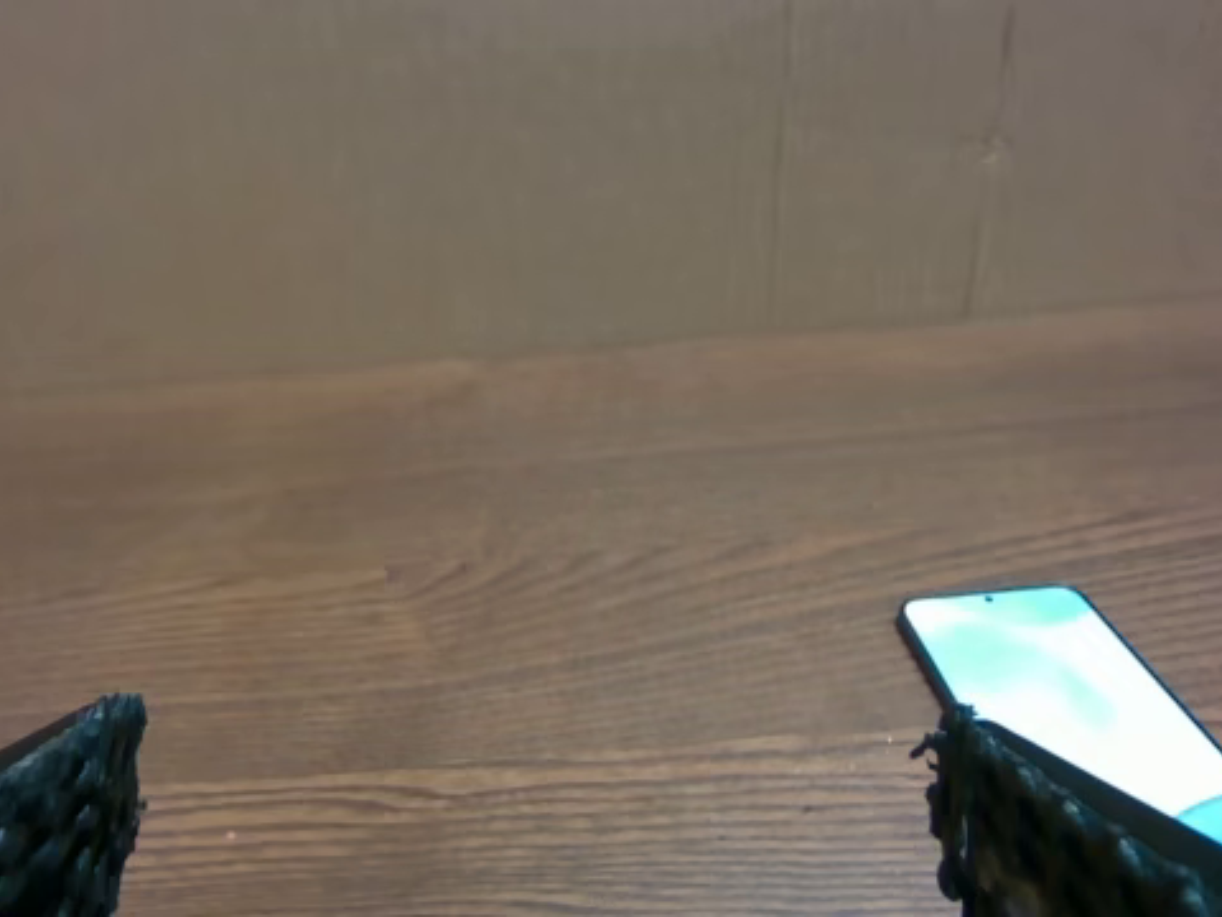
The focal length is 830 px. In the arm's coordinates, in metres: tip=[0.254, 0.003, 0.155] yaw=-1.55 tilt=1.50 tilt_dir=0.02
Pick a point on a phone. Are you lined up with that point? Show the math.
Phone: at (1024, 653)
Spot straight below the gripper: below the picture
Offset right in the picture ≈ 0.170 m
Offset up in the picture ≈ 0.166 m
Picture right, in the arm's axes = (cos(yaw), sin(yaw)) = (cos(-1.55), sin(-1.55)) = (0.021, -1.000)
Picture up, in the arm's axes = (-sin(yaw), cos(yaw)) = (1.000, 0.021)
Move = offset right * picture right + offset up * picture up = 0.170 * (0.021, -1.000) + 0.166 * (1.000, 0.021) = (0.170, -0.167) m
Goal = tip + move = (0.254, 0.003) + (0.170, -0.167) = (0.424, -0.164) m
Distance to move = sqrt(0.170^2 + (-0.167)^2) = 0.238 m
Lined up (within 0.02 m)? 0.238 >= 0.02, so no
